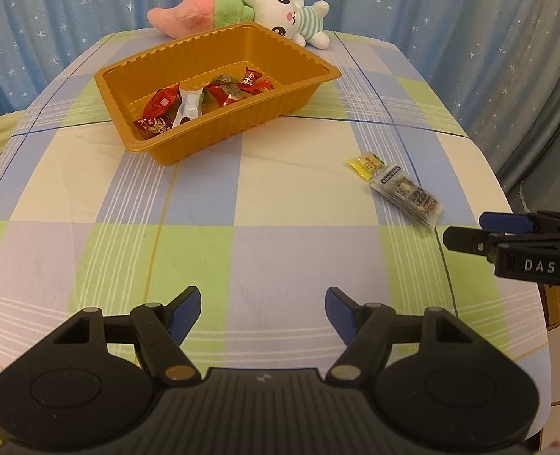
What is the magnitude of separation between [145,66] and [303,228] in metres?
0.324

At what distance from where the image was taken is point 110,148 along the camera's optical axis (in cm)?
30.6

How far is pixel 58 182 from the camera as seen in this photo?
27.1 centimetres

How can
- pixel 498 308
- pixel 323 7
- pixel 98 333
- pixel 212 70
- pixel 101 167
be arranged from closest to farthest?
1. pixel 98 333
2. pixel 498 308
3. pixel 101 167
4. pixel 212 70
5. pixel 323 7

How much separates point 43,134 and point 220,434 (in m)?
0.489

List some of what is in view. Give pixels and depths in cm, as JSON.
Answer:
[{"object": "plush", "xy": [240, 11], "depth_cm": 40.8}]

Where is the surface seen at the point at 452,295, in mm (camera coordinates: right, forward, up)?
(178, 245, -69)

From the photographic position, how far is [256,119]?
1.068ft

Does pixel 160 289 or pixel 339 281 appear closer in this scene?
pixel 160 289

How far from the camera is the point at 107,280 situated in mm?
221

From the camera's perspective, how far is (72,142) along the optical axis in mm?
308

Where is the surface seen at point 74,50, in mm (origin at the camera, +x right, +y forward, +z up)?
(-655, 595, 575)

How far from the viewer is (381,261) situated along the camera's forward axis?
0.852ft

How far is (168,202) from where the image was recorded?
27.2cm

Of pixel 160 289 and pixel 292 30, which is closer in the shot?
pixel 160 289

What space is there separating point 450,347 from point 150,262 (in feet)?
0.782

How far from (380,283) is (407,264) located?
0.126ft

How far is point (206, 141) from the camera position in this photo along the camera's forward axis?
0.303 metres
